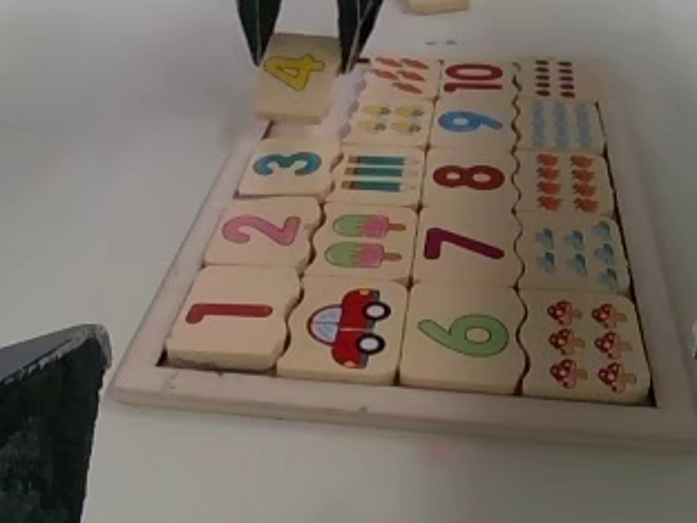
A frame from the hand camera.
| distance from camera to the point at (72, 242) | 263 mm |
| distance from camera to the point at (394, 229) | 251 mm |
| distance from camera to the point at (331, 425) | 200 mm |
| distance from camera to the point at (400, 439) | 196 mm |
